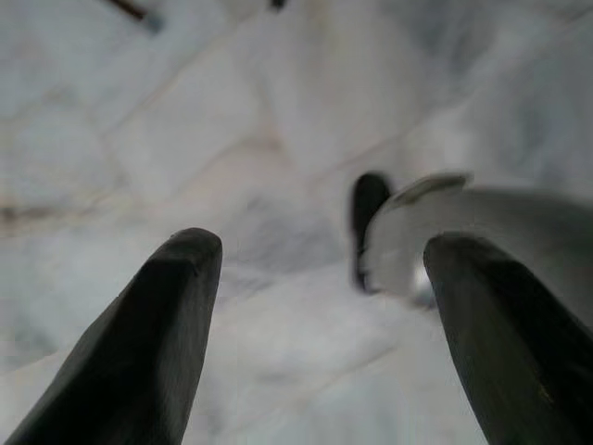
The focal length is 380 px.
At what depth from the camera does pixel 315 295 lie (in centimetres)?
61.9

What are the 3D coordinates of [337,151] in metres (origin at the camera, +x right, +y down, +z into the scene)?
(0.062, -0.110, 0.596)

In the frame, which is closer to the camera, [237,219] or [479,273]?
[479,273]

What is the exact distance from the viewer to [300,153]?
60.1 centimetres

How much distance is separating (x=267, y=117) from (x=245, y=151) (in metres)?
0.066

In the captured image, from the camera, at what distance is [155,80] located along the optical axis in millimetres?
609

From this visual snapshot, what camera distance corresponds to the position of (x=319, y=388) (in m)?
0.633

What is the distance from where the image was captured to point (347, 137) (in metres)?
0.593

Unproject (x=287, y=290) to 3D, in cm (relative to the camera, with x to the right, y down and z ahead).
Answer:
(-1.9, 11.8, 62.2)

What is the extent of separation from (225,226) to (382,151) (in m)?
0.283

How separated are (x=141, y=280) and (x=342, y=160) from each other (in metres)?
0.547

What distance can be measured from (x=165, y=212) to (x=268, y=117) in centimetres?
23.6

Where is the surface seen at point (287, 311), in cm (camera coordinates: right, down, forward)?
(-1.9, 15.3, 62.5)

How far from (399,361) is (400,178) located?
0.991 ft

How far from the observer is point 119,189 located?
0.633m

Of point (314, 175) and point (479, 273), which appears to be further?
point (314, 175)

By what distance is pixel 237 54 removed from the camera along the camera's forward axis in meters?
0.592

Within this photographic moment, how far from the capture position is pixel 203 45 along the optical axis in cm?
59.5

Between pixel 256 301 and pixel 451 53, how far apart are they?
0.506 m

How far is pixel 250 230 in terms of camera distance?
2.031 feet
